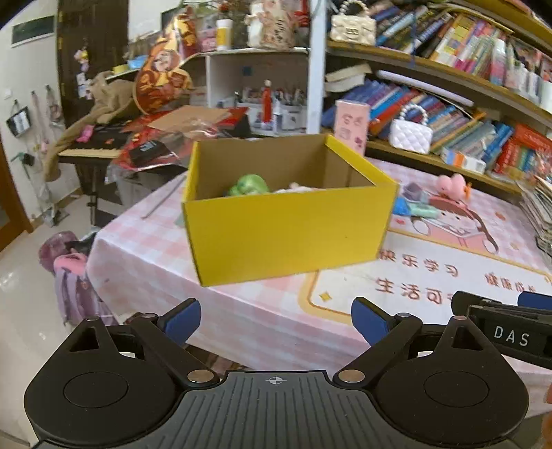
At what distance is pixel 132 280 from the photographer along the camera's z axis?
1.283 feet

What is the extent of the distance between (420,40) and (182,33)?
2.657 feet

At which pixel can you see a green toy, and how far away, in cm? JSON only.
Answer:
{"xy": [249, 185], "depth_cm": 38.1}

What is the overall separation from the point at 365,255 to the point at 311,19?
65.5 centimetres

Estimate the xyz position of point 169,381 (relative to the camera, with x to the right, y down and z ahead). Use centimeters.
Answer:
(-2.8, 3.7, 5.5)

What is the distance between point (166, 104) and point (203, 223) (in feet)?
2.892

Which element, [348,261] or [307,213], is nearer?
[307,213]

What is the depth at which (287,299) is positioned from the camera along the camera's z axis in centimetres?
29.2

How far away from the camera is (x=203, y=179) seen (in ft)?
1.401

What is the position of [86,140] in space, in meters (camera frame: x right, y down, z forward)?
(-0.853, -0.433, 0.851)

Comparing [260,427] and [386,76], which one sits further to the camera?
[386,76]

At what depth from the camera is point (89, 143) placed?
823 mm

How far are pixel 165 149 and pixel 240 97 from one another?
470 millimetres

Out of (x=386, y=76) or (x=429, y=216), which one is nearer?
(x=429, y=216)

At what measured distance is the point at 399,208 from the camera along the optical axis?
0.440m

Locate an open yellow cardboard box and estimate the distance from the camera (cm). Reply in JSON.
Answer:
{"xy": [286, 231], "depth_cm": 27.7}

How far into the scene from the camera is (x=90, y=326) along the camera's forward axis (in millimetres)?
75

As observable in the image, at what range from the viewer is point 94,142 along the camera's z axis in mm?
824

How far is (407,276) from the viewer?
323 mm
